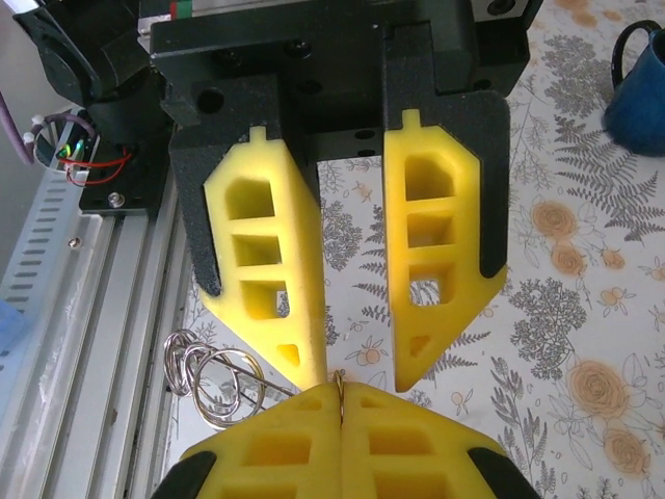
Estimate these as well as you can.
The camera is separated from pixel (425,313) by 93 millimetres.
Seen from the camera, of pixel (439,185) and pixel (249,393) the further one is pixel (249,393).
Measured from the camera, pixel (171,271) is 343 millimetres away.
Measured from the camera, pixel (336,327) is 316 millimetres away.
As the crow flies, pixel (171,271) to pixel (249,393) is 125 millimetres.
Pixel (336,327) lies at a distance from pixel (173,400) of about 129 millimetres.
